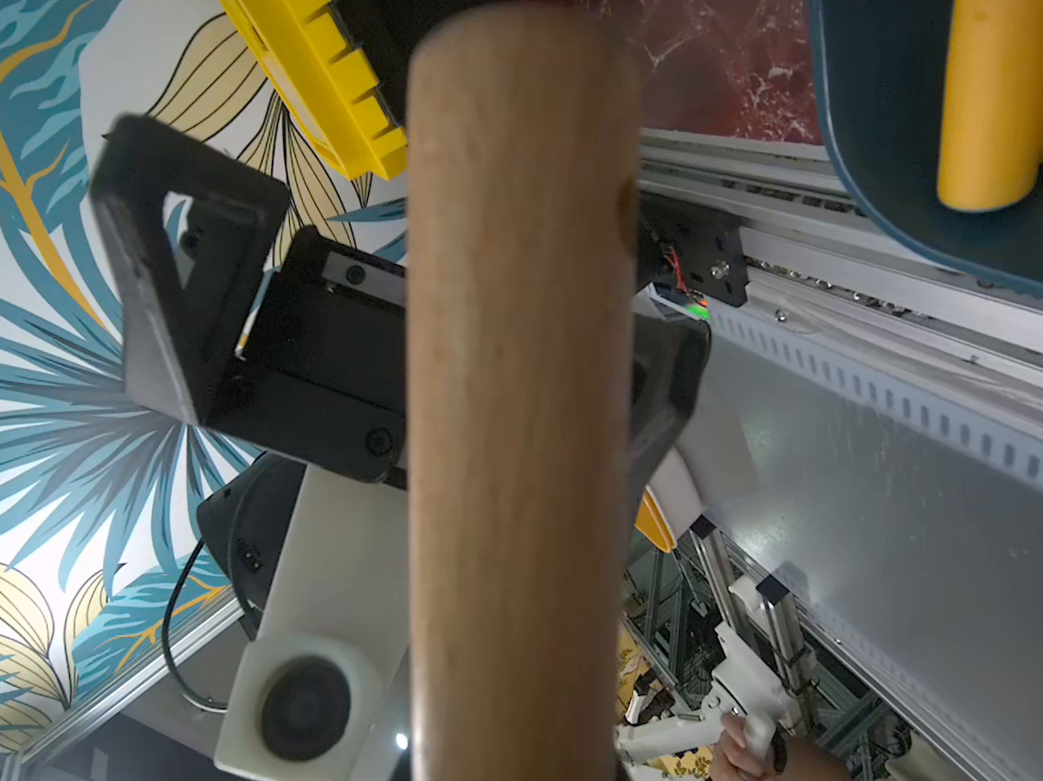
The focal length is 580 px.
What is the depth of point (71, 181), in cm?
55.1
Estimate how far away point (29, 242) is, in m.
0.556
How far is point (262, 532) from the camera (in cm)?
23.1
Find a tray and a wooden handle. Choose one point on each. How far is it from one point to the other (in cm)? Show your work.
Tray: pixel (946, 257), depth ≈ 19.7 cm
Wooden handle: pixel (516, 433), depth ≈ 5.4 cm
Difference in the image plane ≈ 15.7 cm
Depth difference = 19.7 − 5.4 = 14.3 cm
Total distance = √(difference in the image plane² + depth difference²) = √(15.7² + 14.3²) = 21.2 cm
